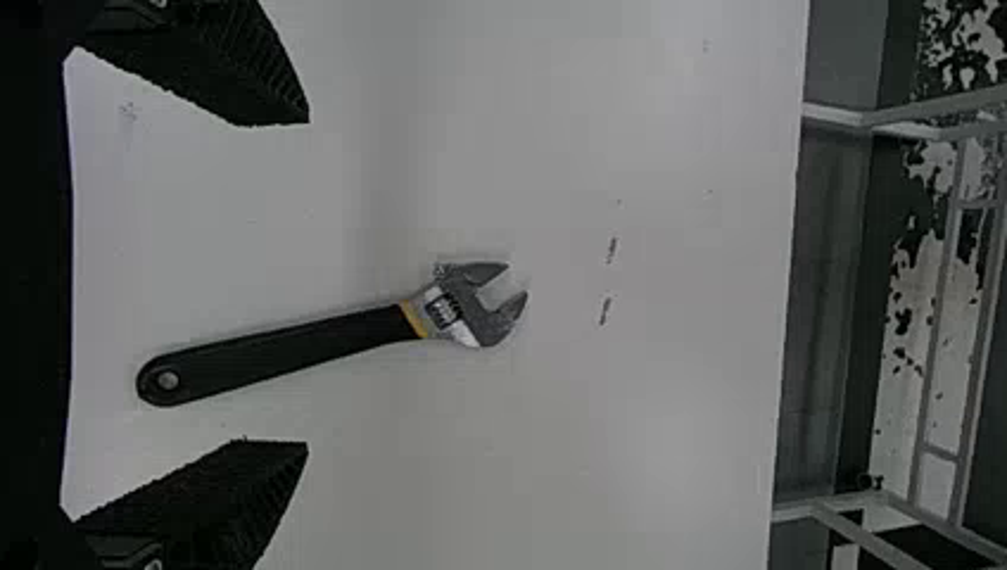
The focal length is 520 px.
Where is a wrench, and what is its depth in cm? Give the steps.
Location: (205, 371)
Edge pixels: (143, 366), (528, 294)
Apparent span = sqrt((528 - 143)^2 + (366 - 294)^2) = 392 px
Actual span ≈ 19.0 cm
Depth = focal length * actual span / apparent span = 520 * 19.0 / 392 = 25.2 cm
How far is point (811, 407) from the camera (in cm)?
137.1
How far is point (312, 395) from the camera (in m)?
0.268
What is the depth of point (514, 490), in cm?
30.7
